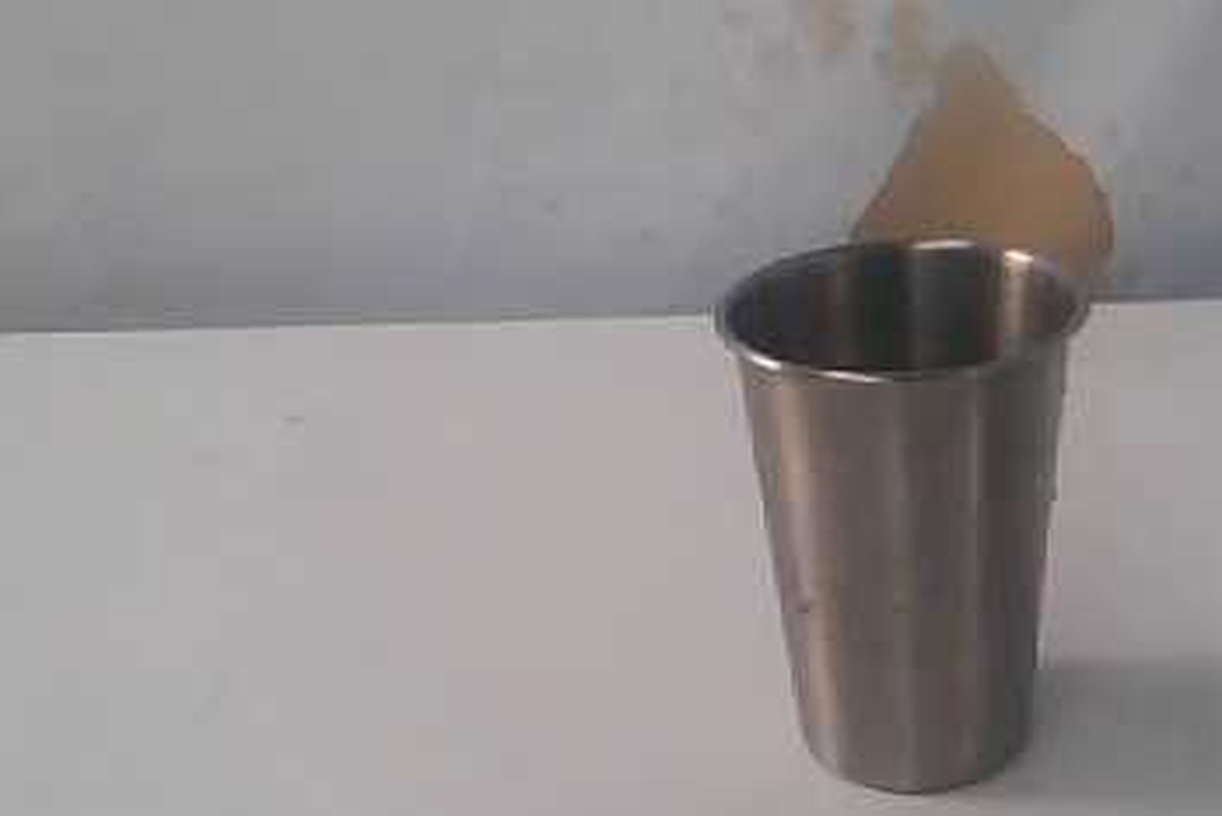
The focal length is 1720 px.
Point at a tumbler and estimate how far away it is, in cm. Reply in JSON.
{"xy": [905, 506], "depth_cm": 37.1}
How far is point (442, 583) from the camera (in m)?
0.545
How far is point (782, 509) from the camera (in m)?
0.392
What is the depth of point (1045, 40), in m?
0.699
